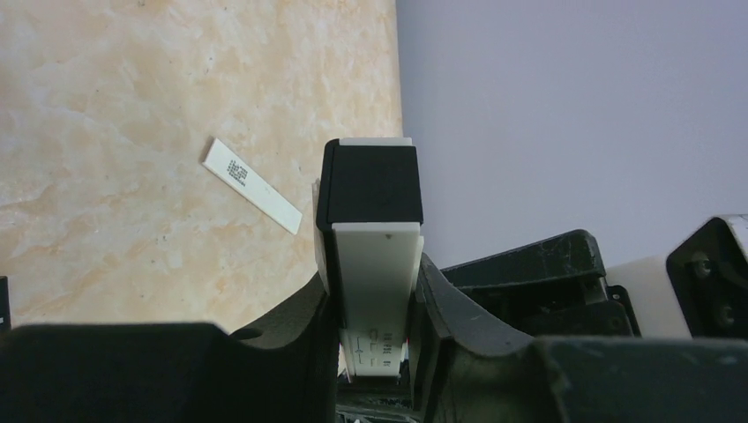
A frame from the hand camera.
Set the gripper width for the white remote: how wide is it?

About 24 mm.

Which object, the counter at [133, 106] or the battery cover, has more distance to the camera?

The battery cover is the more distant one.

